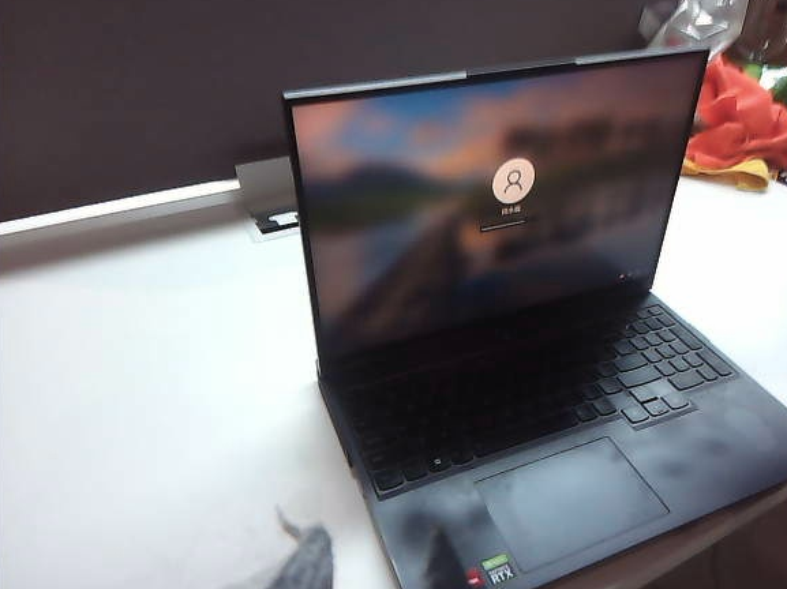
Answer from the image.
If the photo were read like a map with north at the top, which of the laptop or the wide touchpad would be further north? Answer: The laptop
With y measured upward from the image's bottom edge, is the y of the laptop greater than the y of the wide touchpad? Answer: Yes
